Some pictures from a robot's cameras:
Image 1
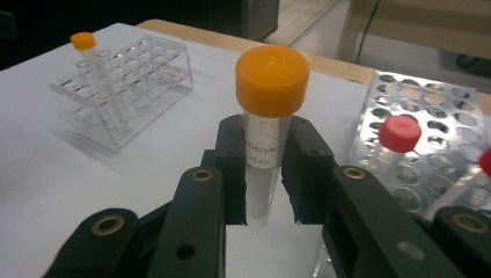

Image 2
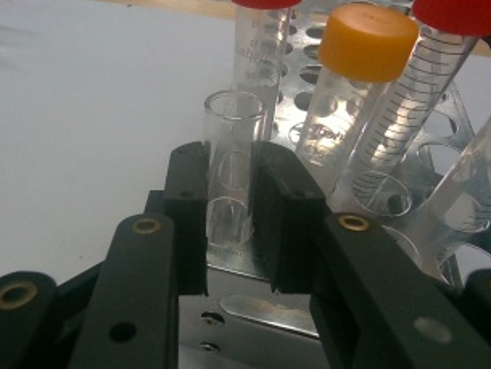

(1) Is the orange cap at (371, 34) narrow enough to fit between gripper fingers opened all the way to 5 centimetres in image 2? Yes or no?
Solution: Yes
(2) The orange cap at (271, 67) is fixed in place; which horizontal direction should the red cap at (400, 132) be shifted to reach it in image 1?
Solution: Left
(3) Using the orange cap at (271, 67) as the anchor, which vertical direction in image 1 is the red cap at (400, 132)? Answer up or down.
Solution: Down
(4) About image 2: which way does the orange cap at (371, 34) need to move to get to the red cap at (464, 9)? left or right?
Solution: Right
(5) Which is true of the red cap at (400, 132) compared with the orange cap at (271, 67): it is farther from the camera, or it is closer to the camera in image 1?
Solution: Farther
